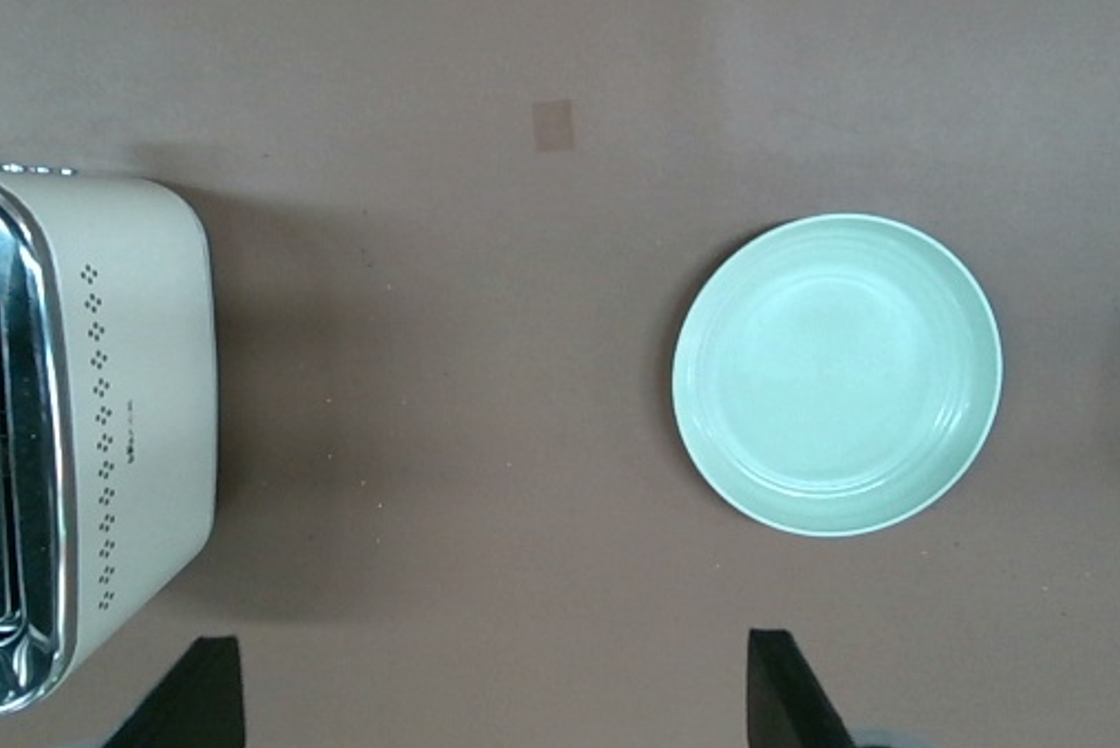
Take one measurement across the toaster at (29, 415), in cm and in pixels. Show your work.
Physical span ~ 24.3 cm
Edges: (29, 173), (29, 704)
Span in pixels = 704 - 173 = 531 px
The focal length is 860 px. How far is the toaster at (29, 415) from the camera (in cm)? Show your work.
Depth = focal length * physical span / span in pixels = 860 * 24.3 / 531 = 39.4 cm
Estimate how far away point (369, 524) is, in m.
0.558
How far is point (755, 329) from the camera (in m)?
0.528
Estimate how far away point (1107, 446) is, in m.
0.543
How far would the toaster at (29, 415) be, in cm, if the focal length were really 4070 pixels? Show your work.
Depth = focal length * physical span / span in pixels = 4070 * 24.3 / 531 = 186.3 cm
